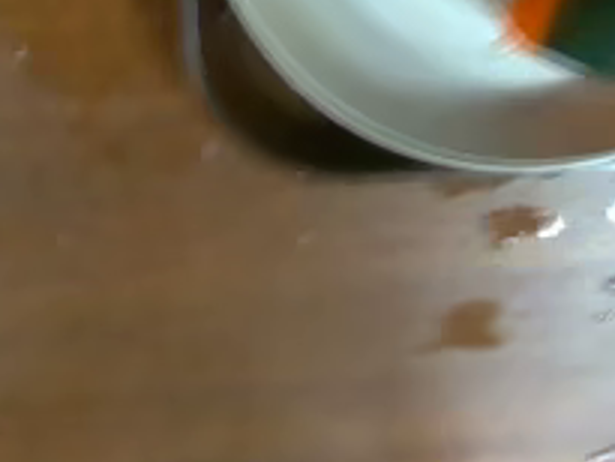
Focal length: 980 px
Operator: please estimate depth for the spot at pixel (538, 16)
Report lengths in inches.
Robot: Estimated at 9.9in.
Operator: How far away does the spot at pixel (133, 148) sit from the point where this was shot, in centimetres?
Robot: It's roughly 28.6cm from the lens.
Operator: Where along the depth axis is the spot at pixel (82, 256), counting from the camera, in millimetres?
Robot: The depth is 305mm.
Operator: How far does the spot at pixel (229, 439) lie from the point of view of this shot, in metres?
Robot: Looks like 0.354m.
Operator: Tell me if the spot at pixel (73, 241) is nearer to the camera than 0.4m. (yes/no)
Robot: yes
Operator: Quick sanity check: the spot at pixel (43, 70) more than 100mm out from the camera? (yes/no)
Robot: yes
